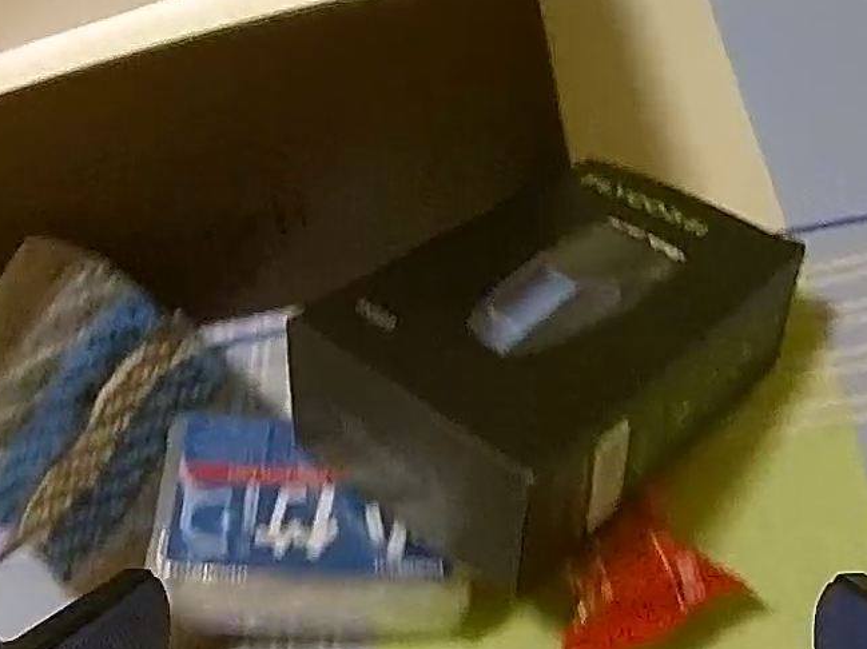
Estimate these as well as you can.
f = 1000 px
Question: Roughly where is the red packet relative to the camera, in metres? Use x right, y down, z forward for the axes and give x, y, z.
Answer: (0.036, 0.059, 0.240)

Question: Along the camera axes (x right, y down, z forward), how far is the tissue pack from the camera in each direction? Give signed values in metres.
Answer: (-0.051, 0.051, 0.250)

